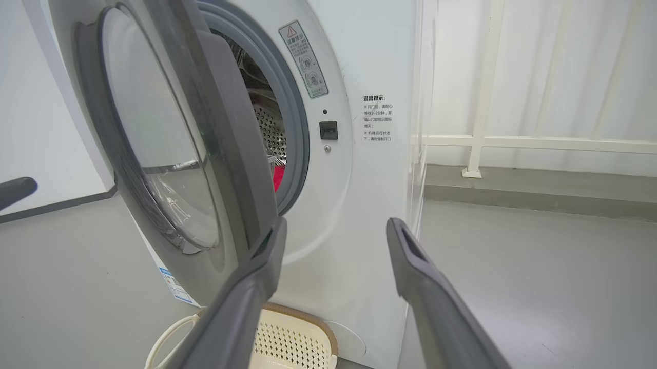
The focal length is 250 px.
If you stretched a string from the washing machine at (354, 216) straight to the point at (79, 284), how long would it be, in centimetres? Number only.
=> 98.5
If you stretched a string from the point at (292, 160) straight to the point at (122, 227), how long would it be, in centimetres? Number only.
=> 115.7
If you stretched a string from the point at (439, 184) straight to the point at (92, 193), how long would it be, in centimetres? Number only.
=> 187.8
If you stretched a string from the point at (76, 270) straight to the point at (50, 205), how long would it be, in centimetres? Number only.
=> 84.8
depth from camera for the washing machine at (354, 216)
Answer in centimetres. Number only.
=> 31.1
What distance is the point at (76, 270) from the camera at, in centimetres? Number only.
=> 82.3
